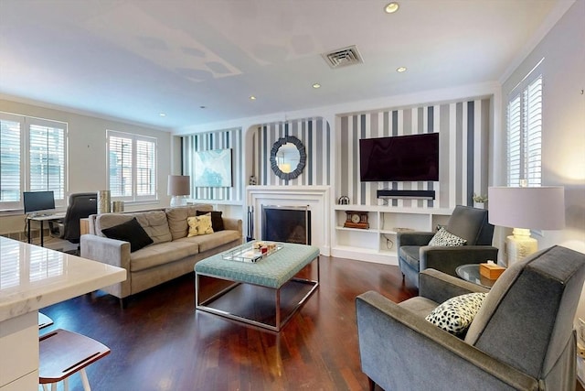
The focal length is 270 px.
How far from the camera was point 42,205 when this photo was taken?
4.20 metres

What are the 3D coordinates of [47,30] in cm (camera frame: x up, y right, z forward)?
(142, -211, 231)

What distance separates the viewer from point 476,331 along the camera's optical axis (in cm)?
112

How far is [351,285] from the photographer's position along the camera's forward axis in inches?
129

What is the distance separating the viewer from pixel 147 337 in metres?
2.19

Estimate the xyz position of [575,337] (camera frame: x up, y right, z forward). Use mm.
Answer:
(-703, 1404, 1328)

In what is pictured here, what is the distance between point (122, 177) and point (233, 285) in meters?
3.99

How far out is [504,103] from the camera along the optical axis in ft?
11.0

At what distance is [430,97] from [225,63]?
285 cm

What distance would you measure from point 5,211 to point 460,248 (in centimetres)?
612

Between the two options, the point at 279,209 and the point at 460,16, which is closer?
the point at 460,16

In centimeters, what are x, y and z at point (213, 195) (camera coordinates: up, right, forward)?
(0, -187, 634)

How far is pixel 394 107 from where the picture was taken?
412 centimetres

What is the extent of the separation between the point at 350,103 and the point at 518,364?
3997mm

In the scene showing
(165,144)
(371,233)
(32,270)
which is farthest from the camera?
(165,144)

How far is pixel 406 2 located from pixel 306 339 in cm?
268

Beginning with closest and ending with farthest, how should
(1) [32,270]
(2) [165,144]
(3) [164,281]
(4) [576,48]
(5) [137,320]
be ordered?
(1) [32,270] → (4) [576,48] → (5) [137,320] → (3) [164,281] → (2) [165,144]

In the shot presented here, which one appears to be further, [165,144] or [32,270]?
[165,144]

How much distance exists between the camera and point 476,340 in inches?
43.6

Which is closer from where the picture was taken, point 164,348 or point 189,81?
point 164,348

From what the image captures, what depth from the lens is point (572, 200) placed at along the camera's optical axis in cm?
194

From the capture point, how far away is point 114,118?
210 inches

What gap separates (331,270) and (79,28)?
3780mm
